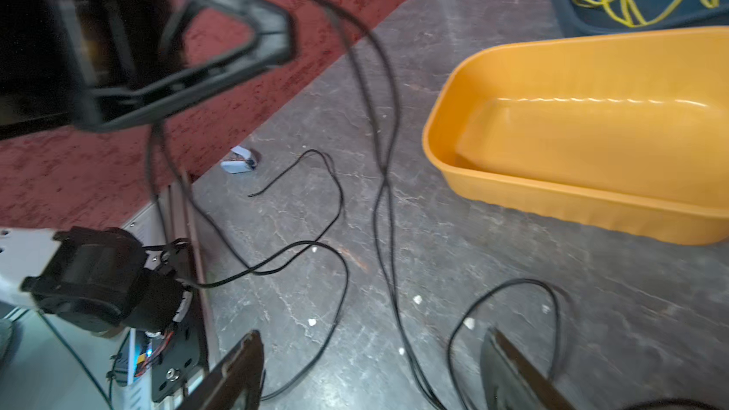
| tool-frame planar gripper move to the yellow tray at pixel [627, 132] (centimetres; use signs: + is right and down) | (+24.8, -0.3) |
